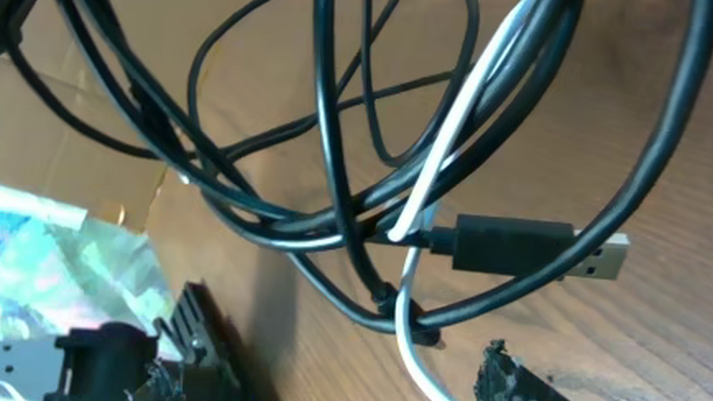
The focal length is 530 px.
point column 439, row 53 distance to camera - 43.2 cm
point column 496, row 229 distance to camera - 13.3 cm
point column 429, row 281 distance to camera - 36.3 cm
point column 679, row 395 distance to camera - 23.2 cm
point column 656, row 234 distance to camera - 26.0 cm
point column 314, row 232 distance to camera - 14.0 cm
